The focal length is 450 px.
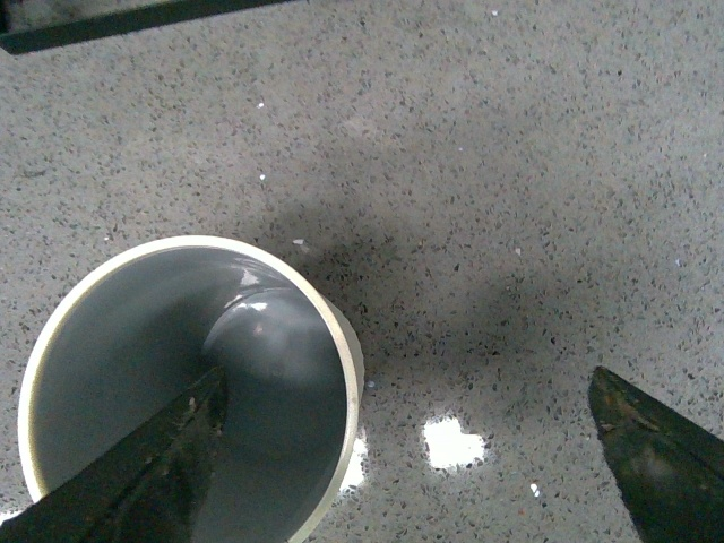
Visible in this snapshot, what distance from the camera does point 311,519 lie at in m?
0.100

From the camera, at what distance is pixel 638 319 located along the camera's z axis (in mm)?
195

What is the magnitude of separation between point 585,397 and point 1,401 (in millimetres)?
259

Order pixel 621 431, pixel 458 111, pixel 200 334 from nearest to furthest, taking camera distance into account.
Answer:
pixel 621 431 → pixel 200 334 → pixel 458 111

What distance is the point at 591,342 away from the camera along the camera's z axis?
195 mm

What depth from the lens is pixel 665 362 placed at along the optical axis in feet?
0.631

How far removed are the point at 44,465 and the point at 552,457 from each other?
0.179 m

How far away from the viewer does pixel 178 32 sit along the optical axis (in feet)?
0.729

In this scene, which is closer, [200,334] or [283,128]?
[200,334]

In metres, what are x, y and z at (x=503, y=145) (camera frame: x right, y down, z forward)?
(0.065, -0.061, 0.208)

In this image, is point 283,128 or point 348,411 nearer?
point 348,411

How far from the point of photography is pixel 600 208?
202mm

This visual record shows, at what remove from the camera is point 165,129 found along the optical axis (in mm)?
216

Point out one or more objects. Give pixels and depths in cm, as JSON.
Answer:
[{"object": "cup", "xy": [137, 328], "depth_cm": 13.7}]

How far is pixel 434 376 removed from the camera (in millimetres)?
196

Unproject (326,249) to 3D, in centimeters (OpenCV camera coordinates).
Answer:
(-1.7, -1.2, 20.5)

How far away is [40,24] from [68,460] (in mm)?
219

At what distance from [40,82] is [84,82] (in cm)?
2.3
